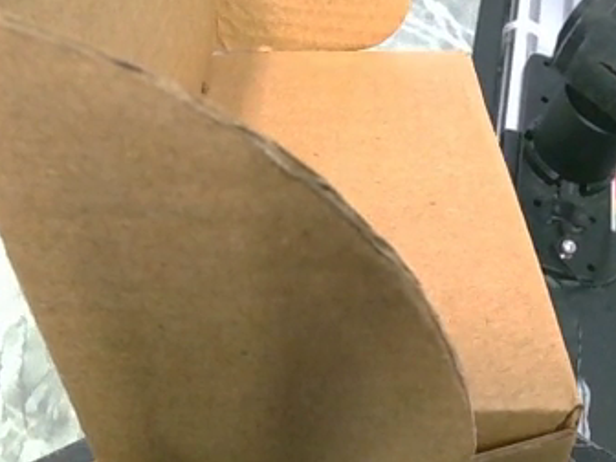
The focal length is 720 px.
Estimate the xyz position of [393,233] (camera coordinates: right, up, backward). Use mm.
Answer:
(13, -1, -108)

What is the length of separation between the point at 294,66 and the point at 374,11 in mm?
21

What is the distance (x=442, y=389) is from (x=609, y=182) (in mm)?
463

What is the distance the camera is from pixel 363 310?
6.7cm

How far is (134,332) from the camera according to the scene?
2.73 inches

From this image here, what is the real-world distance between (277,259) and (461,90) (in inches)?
3.61

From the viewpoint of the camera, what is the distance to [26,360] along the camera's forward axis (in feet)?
1.220

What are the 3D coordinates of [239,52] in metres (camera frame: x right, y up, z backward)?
(-0.014, 0.037, -0.157)

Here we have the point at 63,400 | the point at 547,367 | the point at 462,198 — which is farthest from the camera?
the point at 63,400

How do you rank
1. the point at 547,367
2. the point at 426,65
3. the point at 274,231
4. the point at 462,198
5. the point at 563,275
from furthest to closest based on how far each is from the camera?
the point at 563,275
the point at 426,65
the point at 462,198
the point at 547,367
the point at 274,231

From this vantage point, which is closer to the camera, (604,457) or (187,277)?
(187,277)

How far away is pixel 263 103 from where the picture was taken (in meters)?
0.140

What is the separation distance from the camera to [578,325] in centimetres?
42.9

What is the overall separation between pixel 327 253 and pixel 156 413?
2.7 cm

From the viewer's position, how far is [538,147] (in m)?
0.483

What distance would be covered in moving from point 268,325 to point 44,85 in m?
0.028

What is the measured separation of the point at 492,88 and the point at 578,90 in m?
0.131

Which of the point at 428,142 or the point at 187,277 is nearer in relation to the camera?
the point at 187,277

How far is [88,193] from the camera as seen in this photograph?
6.0 centimetres

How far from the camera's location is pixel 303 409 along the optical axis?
0.075 m

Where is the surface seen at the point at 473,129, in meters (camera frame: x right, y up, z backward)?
(0.031, 0.019, -0.132)

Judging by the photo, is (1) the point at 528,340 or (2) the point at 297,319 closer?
(2) the point at 297,319

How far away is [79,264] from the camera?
0.213ft
